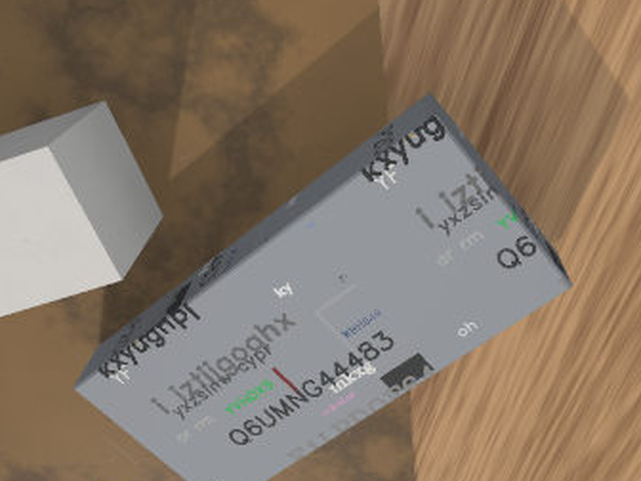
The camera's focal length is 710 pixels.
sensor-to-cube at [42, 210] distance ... 18 cm
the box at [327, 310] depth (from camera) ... 21 cm
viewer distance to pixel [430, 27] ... 19 cm
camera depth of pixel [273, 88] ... 20 cm
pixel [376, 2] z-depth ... 19 cm
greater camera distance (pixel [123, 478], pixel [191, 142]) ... Pixel [123, 478]
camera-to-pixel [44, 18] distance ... 20 cm
